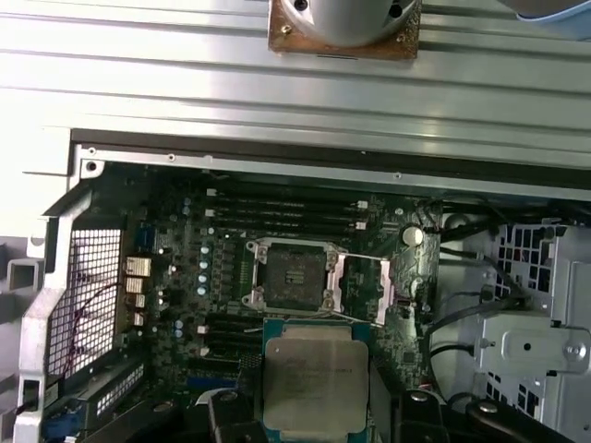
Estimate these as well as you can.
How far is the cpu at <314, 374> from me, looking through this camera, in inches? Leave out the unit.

5.9

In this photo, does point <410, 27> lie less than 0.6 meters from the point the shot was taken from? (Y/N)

Y.

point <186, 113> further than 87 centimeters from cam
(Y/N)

N.

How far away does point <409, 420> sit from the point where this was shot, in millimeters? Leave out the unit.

98

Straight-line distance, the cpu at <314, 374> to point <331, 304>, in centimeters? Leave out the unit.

21.2

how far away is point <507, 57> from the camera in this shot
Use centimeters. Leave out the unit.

39.0

